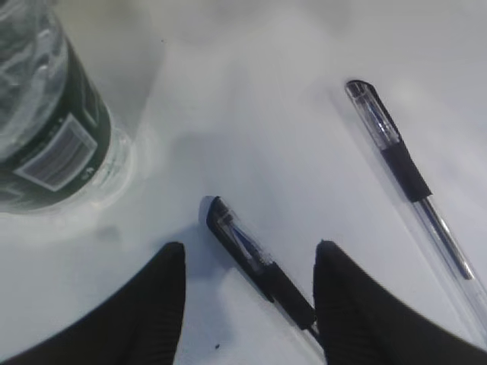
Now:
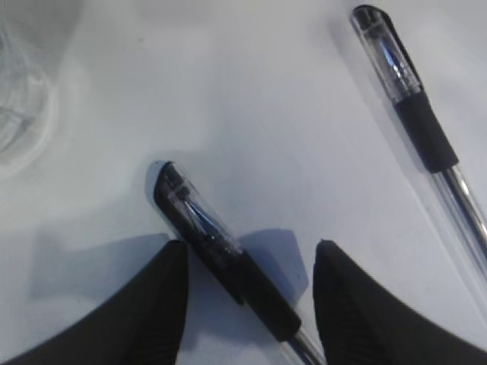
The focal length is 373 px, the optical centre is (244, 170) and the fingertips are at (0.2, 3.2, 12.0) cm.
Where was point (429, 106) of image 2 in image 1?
[407, 152]
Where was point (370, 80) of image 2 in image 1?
[361, 132]
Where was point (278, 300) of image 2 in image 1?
[300, 299]
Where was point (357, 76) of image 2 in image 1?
[351, 130]
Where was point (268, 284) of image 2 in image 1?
[293, 286]
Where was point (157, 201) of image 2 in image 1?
[209, 225]
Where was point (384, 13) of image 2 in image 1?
[370, 85]
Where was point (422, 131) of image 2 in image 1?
[402, 171]
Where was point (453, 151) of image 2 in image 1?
[426, 185]
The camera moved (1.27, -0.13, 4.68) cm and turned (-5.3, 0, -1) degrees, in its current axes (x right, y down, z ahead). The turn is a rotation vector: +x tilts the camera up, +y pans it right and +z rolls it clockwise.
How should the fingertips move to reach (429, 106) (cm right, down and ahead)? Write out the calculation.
In image 1: (407, 152)
Lens distortion: small
Corrected for the turn = (407, 152) rotated by (5.3, 0, 1) degrees = (409, 120)
Disparity in x = 409 − 429 = -20 px
Pixels from centre = 409 − 244 = 165 px
Depth = (focal length × move right − pixels from centre × move ahead) / disparity = (373 × 1.27 − 165 × 4.68) / (-20) = (473.71 − 772.2) / (-20) = -298.49 / (-20) = 14.9 cm
Right of the camera = (x − centre x) × depth / focal length = (429 − 244) × 14.9 / 373 = 7.4 cm
Down from the camera = (y − centre y) × depth / focal length = (106 − 170) × 14.9 / 373 = -2.6 cm
Offset = (right, down, depth) − fingertips = (7.4, -2.6, 14.9) − (0.2, 3.2, 12.0) = (7.2, -5.8, 2.9) cm
If I closed now, would that point be between the fingertips? no
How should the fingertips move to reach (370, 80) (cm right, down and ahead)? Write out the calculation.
In image 1: (361, 132)
Lens distortion: small
Corrected for the turn = (361, 132) rotated by (5.3, 0, 1) degrees = (364, 99)
Disparity in y = 99 − 80 = 19 px
Pixels from centre = 99 − 170 = -71 px
Depth = (focal length × move down − pixels from centre × move ahead) / disparity = (373 × (-0.13) − (-71) × 4.68) / 19 = (-48.49 − (-332.28)) / 19 = 283.79 / 19 = 14.9 cm
Right of the camera = (x − centre x) × depth / focal length = (370 − 244) × 14.9 / 373 = 5.0 cm
Down from the camera = (y − centre y) × depth / focal length = (80 − 170) × 14.9 / 373 = -3.6 cm
Offset = (right, down, depth) − fingertips = (5.0, -3.6, 14.9) − (0.2, 3.2, 12.0) = (4.8, -6.8, 2.9) cm
If I closed now, would that point be between the fingertips? no
